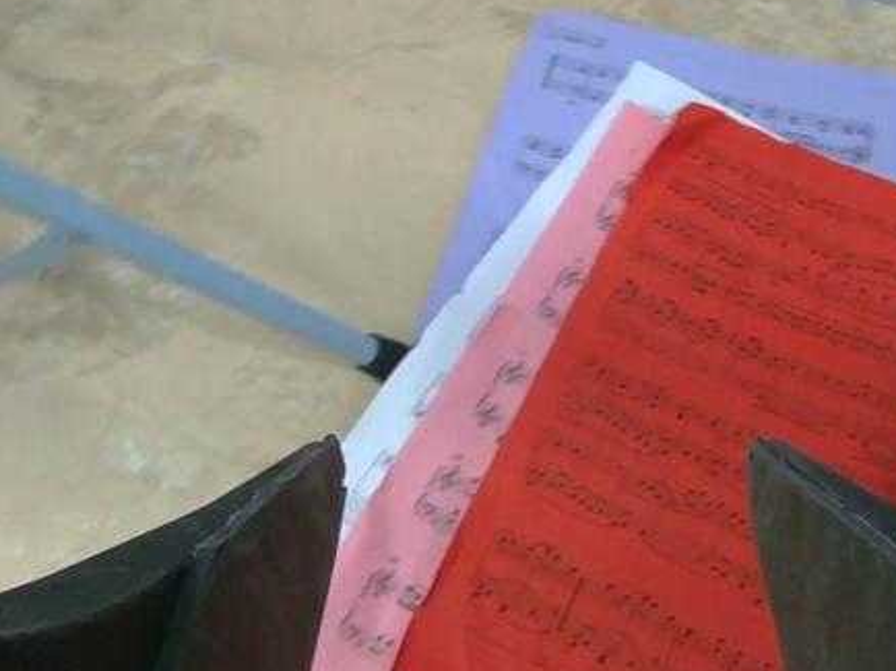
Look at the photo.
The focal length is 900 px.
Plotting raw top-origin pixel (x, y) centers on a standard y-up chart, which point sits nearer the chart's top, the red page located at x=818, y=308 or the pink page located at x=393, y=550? The pink page.
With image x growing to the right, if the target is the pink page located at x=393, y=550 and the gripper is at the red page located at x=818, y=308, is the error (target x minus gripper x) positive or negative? Negative.
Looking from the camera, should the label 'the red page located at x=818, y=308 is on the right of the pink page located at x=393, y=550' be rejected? No.
